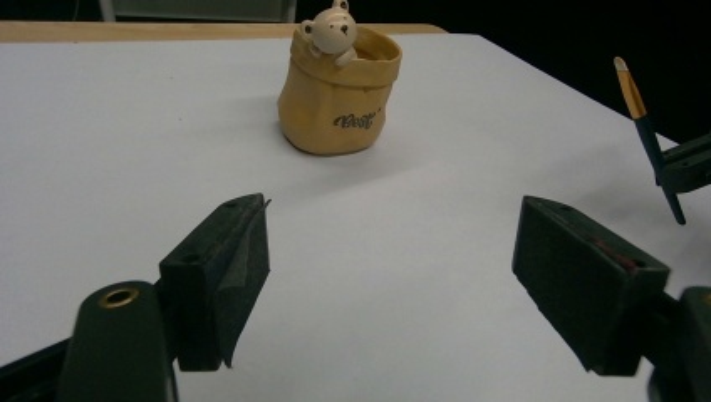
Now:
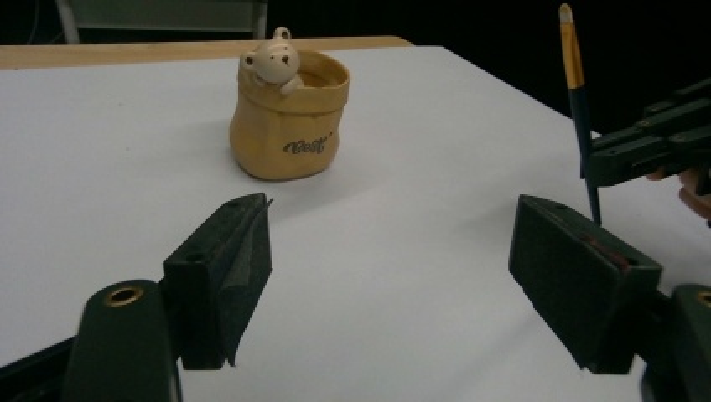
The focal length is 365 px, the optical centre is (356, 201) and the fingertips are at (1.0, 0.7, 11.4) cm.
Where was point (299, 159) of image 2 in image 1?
[347, 134]
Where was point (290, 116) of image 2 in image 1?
[343, 89]
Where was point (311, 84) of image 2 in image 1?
[364, 57]
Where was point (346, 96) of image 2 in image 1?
[397, 72]
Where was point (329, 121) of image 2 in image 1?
[379, 96]
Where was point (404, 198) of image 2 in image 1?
[449, 179]
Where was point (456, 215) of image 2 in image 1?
[495, 203]
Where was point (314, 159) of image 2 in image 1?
[361, 135]
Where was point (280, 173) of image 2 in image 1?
[328, 147]
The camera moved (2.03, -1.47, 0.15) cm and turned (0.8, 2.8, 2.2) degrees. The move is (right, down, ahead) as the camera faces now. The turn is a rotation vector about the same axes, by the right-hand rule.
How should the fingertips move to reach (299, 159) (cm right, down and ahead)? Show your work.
Match in image 1: (347, 134)
Lens distortion: small
With the camera's turn undone = (347, 134) rotated by (-0.8, -2.8, -2.2) degrees = (327, 140)
Shift in x = 327 - 299 = 28 px
Pixels from centre = 327 - 356 = -29 px
Depth = (focal length · move right - pixels from centre · move ahead) / shift = (365 · 2.03 - (-29) · 0.15) / 28 = (740.95 - (-4.35)) / 28 = 745.3 / 28 = 26.6 cm
Right of the camera = (x - centre x) · depth / focal length = (299 - 356) · 26.6 / 365 = -4.2 cm
Down from the camera = (y - centre y) · depth / focal length = (159 - 201) · 26.6 / 365 = -3.1 cm
Offset = (right, down, depth) - fingertips = (-4.2, -3.1, 26.6) - (1.0, 0.7, 11.4) = (-5.2, -3.8, 15.2) cm
Would the fingertips close on that exact spot? no
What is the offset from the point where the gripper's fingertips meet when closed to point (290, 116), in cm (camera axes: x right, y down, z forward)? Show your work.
Match in image 1: (343, 89)
Lens distortion: small
With the camera's turn undone = (343, 89) rotated by (-0.8, -2.8, -2.2) degrees = (321, 95)
Shift in x = 321 - 290 = 31 px
Pixels from centre = 321 - 356 = -35 px
Depth = (focal length · move right - pixels from centre · move ahead) / shift = (365 · 2.03 - (-35) · 0.15) / 31 = (740.95 - (-5.25)) / 31 = 746.2 / 31 = 24.1 cm
Right of the camera = (x - centre x) · depth / focal length = (290 - 356) · 24.1 / 365 = -4.4 cm
Down from the camera = (y - centre y) · depth / focal length = (116 - 201) · 24.1 / 365 = -5.6 cm
Offset = (right, down, depth) - fingertips = (-4.4, -5.6, 24.1) - (1.0, 0.7, 11.4) = (-5.4, -6.3, 12.7) cm
Would the fingertips close on that exact spot? no
